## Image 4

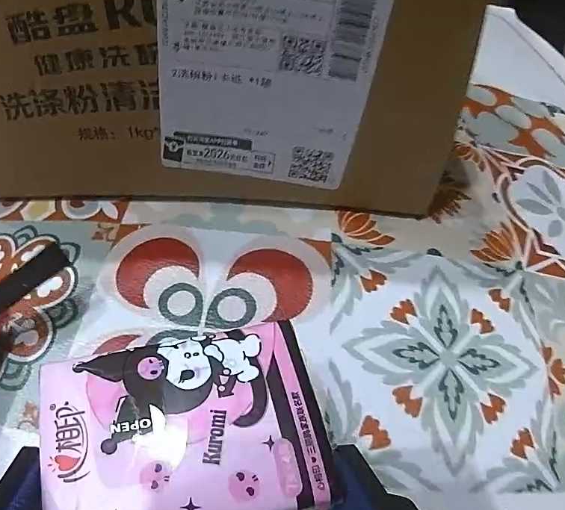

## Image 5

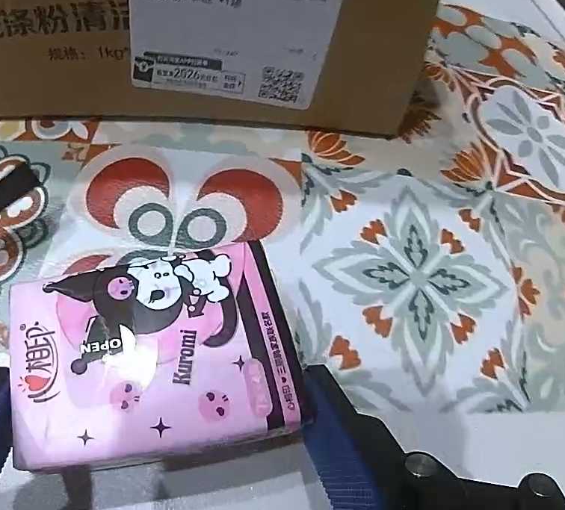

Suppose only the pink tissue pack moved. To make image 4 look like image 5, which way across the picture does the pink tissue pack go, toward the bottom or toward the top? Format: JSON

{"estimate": "toward the top"}

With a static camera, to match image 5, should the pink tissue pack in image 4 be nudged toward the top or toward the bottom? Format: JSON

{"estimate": "toward the top"}

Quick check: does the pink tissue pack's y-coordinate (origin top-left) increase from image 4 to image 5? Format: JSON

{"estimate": "no"}

